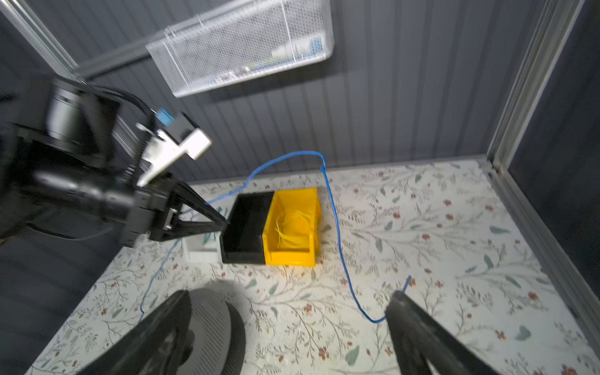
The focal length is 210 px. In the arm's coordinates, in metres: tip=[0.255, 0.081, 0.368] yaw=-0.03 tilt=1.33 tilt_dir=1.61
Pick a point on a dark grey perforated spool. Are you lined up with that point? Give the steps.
Dark grey perforated spool: at (215, 322)
Spot straight below the gripper: below the picture
Gap right in the picture: about -0.232 m
Gap up in the picture: about 0.104 m
Picture right, in the arm's axes = (cos(yaw), sin(yaw)) = (cos(-0.03), sin(-0.03)) = (1.000, -0.030)
Picture up, in the arm's axes = (-sin(yaw), cos(yaw)) = (0.030, 1.000)
Move = gap right * picture right + gap up * picture up = -0.232 * (1.000, -0.030) + 0.104 * (0.030, 1.000) = (-0.229, 0.111) m
New position = tip + move = (0.255, 0.081) + (-0.229, 0.111) = (0.026, 0.192) m
Length of the move = sqrt((-0.229)^2 + 0.111^2) = 0.254 m
Lined up (within 0.02 m)? 0.254 >= 0.02, so no
